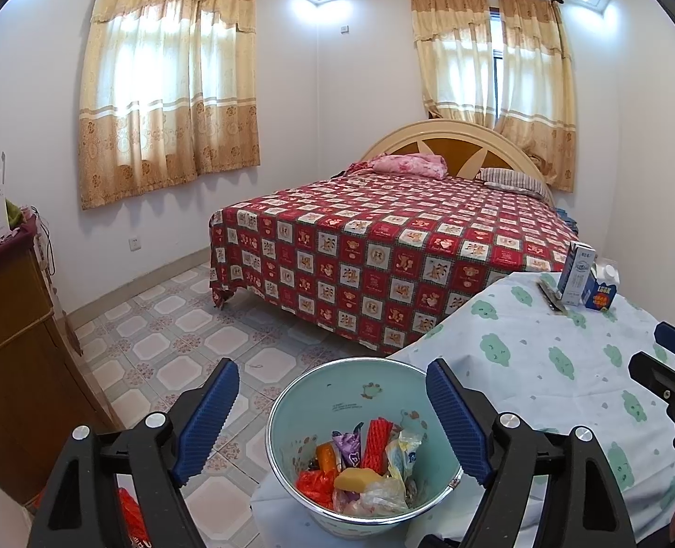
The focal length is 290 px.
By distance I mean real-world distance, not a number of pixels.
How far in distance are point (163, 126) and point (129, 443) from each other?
2.082m

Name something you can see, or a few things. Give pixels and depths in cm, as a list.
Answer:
- teal bin (359, 396): 38.9 cm

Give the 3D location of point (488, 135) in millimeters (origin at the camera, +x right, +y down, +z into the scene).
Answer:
(1361, -1260, 2129)

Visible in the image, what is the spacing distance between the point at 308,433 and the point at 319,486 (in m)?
0.085

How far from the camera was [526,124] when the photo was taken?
192.7 cm

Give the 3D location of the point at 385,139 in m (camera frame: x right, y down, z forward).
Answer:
(0.479, -1.353, 2.662)

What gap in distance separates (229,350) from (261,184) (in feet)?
5.732

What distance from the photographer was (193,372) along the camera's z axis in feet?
3.606

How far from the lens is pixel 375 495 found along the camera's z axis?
0.812 feet

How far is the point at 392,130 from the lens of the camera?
8.577ft

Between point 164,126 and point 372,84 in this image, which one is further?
point 372,84

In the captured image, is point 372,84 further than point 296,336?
Yes

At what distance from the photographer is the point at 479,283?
0.750 meters

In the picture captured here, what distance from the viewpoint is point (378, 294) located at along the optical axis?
0.964 metres

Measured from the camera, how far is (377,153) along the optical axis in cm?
273.8

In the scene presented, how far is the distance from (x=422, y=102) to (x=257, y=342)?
8.344 ft

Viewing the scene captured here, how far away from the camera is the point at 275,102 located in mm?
2343
